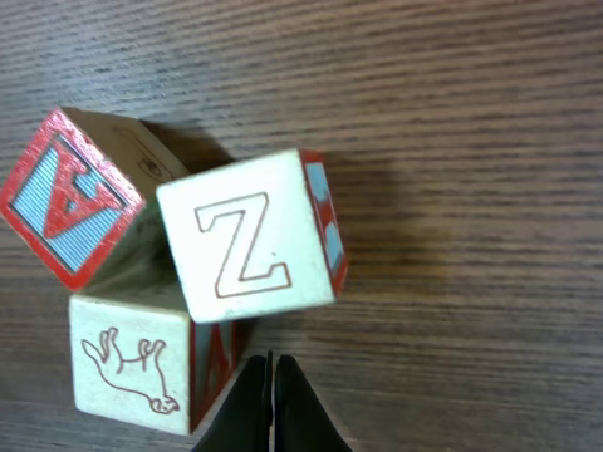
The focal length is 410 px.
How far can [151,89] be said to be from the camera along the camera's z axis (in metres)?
0.11

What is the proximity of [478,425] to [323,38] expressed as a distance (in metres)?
0.10

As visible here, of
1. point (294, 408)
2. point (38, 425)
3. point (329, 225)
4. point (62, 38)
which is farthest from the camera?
point (38, 425)

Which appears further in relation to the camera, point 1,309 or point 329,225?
point 1,309

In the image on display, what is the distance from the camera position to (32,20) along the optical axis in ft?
0.37

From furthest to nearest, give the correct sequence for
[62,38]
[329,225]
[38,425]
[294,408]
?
[38,425] > [62,38] > [329,225] > [294,408]

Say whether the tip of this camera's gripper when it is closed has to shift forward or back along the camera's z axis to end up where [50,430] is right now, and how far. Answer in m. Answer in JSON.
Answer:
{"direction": "forward", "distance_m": 0.040}

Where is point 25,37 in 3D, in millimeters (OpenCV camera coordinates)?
(-81, -56, 114)

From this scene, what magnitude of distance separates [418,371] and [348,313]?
2.3cm

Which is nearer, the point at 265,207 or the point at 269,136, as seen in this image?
the point at 265,207

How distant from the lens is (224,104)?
0.346ft

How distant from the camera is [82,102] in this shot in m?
0.11

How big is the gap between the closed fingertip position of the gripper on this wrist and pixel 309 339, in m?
0.02

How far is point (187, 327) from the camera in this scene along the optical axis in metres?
0.08

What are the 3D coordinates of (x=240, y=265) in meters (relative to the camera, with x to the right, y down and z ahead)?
(-0.012, 0.008, 0.079)

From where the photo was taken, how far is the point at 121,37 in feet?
0.35

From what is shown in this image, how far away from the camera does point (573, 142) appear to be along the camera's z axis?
92 mm

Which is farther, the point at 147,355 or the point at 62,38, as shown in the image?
the point at 62,38

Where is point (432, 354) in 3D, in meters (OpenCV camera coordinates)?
(0.033, 0.032, 0.105)

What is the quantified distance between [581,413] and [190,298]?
95 mm

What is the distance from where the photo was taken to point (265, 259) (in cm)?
7.8

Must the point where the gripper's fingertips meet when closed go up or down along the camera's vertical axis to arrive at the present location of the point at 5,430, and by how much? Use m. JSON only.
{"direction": "down", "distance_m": 0.040}

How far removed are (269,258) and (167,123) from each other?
55mm

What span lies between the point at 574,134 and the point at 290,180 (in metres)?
0.06

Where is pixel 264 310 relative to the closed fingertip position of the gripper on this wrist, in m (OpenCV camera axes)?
(0.000, -0.018, -0.015)

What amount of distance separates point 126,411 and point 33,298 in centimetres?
6.4

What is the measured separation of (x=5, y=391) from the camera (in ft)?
0.45
